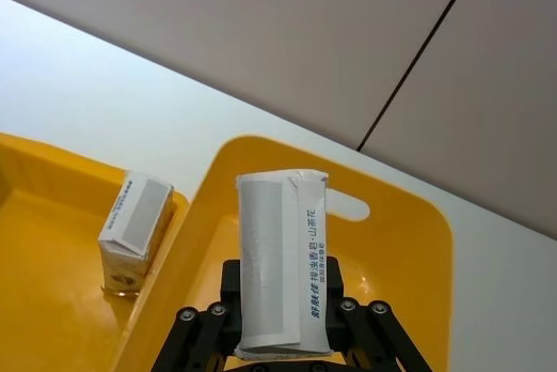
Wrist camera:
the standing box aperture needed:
0.038 meters
